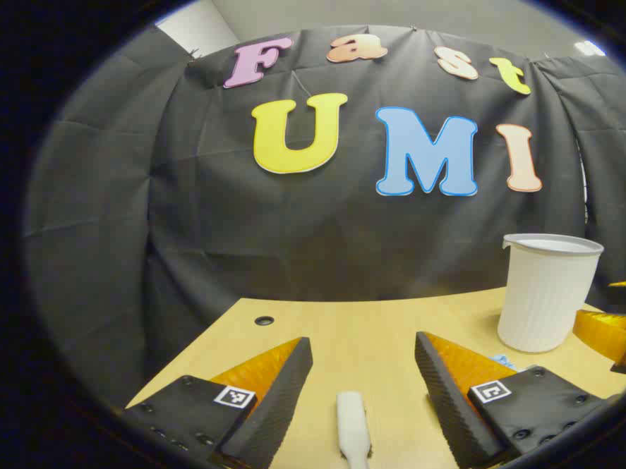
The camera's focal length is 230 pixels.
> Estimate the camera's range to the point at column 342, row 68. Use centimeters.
about 74.7 cm
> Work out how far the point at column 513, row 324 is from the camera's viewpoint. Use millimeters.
about 321 mm
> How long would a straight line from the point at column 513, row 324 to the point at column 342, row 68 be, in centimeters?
about 121.7 cm
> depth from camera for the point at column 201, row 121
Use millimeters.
about 874 mm
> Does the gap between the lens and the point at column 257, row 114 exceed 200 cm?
no
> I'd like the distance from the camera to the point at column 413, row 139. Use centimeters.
about 70.5 cm
